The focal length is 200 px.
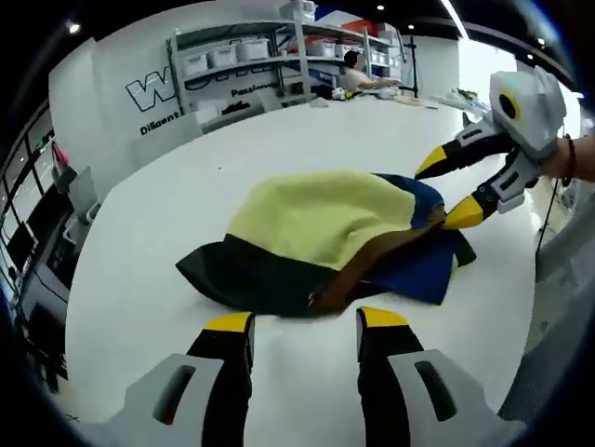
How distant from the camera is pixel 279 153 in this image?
42.5 cm

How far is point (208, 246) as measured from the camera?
166 mm

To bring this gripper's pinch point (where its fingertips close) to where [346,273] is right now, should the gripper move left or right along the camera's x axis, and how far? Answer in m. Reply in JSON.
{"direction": "right", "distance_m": 0.039}

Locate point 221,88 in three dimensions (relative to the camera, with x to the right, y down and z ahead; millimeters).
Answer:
(-1060, -1792, 1999)

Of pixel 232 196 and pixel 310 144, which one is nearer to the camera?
pixel 232 196

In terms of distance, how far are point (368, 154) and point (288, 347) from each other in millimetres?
364

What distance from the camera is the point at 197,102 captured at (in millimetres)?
1650

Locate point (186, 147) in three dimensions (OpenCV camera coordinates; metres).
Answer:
(-0.500, -0.329, 0.703)

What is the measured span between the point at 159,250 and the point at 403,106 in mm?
1227

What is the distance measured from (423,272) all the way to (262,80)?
311.4 centimetres

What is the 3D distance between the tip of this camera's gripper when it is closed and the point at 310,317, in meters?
0.036

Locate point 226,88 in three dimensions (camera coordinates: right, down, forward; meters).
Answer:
(-1.008, -1.810, 2.038)

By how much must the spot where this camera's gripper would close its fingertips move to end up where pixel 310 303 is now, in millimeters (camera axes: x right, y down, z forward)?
(9, 10, 19)

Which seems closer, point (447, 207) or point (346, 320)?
point (346, 320)

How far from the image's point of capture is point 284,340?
135 mm

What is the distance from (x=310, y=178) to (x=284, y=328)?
0.141m

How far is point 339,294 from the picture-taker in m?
0.147

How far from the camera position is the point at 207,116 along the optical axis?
5.306 feet

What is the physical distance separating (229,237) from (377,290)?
0.140 meters

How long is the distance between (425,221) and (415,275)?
5.0cm

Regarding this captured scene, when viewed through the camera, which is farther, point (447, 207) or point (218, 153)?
point (218, 153)

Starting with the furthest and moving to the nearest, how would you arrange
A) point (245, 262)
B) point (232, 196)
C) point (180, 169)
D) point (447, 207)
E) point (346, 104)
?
point (346, 104) → point (180, 169) → point (232, 196) → point (447, 207) → point (245, 262)

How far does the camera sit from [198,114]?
60.33 inches

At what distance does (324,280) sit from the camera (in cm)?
15.2

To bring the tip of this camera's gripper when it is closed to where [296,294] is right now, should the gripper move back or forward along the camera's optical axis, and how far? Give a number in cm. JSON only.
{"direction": "forward", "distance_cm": 2.5}

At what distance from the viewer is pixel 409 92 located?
5.331 feet

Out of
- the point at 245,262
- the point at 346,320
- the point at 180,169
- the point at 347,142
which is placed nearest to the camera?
the point at 346,320
